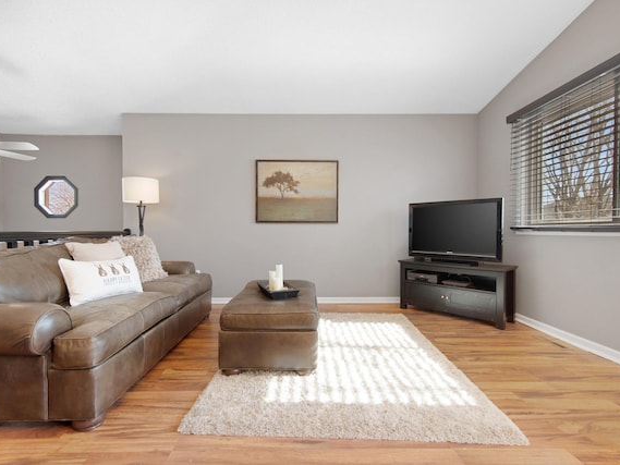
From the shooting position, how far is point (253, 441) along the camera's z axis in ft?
4.24

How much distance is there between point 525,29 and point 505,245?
6.76 feet

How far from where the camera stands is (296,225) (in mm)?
3760

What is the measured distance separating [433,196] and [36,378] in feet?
13.0

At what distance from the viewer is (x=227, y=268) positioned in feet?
12.2

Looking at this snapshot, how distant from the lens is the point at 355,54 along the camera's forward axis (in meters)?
2.70

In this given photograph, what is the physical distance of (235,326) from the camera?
5.89ft

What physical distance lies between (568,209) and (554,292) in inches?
29.0

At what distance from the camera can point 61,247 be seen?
2.23m

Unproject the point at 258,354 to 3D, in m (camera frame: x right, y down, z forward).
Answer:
(-0.32, 0.76, 1.82)

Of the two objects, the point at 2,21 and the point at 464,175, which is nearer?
the point at 2,21

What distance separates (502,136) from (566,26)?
42.5 inches

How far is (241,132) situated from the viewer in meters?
3.71

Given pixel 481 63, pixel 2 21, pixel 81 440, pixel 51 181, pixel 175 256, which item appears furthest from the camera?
pixel 51 181

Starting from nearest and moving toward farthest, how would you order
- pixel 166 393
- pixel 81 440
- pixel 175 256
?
pixel 81 440, pixel 166 393, pixel 175 256

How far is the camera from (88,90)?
3.16m

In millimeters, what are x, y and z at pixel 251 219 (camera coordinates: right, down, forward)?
(-761, -169, 3732)

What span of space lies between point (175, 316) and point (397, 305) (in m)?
2.58

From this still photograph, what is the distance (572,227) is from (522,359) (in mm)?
1165

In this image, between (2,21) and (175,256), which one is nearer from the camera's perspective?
(2,21)

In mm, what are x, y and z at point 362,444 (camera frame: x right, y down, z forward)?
(224, 921, 1282)

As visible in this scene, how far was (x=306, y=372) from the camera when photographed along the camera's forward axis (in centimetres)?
186

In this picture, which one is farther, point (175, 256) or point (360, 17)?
point (175, 256)
